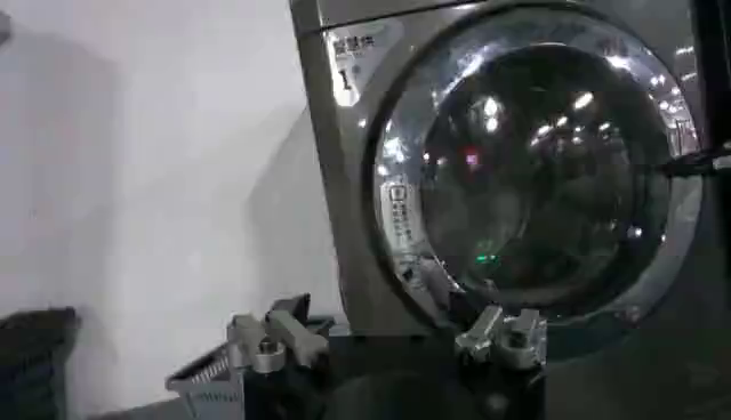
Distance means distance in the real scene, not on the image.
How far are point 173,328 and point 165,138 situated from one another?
24.52 inches

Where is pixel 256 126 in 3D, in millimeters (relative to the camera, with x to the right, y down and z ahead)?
(-363, -293, 1241)

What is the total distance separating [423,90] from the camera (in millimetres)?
601

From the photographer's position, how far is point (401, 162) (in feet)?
1.995

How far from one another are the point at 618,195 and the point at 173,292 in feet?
4.112

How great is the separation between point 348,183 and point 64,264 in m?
1.156

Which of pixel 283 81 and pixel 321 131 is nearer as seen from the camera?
pixel 321 131

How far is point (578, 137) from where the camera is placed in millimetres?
648

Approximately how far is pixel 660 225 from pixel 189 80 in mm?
1314

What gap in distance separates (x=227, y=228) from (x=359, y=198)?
77.1 cm

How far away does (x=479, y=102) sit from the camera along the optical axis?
645 mm

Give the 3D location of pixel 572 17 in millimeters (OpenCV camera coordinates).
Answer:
(326, -312, 591)

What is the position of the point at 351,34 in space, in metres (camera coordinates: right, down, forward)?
(-0.024, -0.285, 0.594)

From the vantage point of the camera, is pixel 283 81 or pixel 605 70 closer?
pixel 605 70

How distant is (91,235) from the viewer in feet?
4.016

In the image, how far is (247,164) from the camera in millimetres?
1240

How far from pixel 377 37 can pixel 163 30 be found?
3.249 feet

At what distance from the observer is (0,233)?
3.993 feet

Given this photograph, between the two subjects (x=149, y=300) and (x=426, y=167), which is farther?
(x=149, y=300)

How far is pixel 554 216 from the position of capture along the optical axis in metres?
0.659

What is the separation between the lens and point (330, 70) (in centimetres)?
60.0
